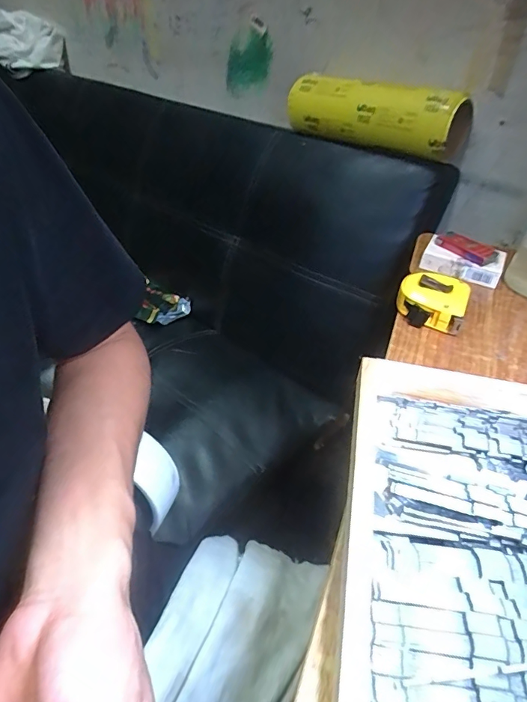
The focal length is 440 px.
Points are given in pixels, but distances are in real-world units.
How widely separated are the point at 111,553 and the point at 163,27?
1.313 meters

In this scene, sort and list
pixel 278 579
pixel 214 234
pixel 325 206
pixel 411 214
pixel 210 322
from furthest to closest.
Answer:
pixel 210 322 → pixel 214 234 → pixel 325 206 → pixel 411 214 → pixel 278 579

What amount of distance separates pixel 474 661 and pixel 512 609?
3.8 centimetres

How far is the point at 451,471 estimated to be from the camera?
30.3cm

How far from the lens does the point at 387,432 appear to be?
1.099 ft

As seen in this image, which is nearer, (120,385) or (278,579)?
(120,385)

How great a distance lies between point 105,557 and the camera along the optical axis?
0.803 ft

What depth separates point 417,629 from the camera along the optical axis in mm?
223

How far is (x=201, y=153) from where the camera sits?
107.2 cm

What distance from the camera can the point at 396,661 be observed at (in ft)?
0.694

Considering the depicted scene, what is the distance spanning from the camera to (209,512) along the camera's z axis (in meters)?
0.691

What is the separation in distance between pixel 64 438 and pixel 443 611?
0.865ft

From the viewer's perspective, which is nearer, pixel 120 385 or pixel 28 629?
pixel 28 629

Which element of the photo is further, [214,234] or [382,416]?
[214,234]

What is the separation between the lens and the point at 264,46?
981 mm

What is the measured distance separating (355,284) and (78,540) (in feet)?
2.197

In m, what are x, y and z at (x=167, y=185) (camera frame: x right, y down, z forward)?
(-0.236, -0.406, 1.082)

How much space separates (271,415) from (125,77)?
112.0 centimetres

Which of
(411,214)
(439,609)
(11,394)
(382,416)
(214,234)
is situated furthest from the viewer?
(214,234)

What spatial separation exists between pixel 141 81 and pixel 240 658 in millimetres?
1386

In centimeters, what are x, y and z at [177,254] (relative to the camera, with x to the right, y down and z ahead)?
(-21.1, -23.7, 107.9)

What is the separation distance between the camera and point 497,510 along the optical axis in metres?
0.277

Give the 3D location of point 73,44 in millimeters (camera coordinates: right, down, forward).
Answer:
(-614, -991, 1427)
